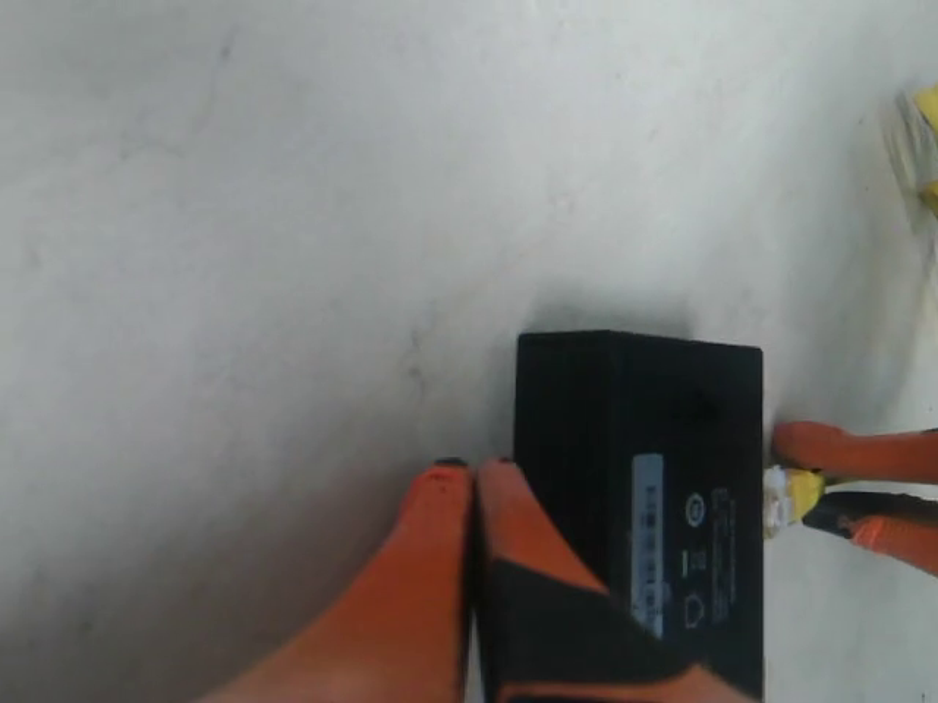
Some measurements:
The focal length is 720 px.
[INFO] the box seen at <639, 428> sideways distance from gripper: right by 1.0 inches
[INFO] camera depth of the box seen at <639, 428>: 4.6 inches
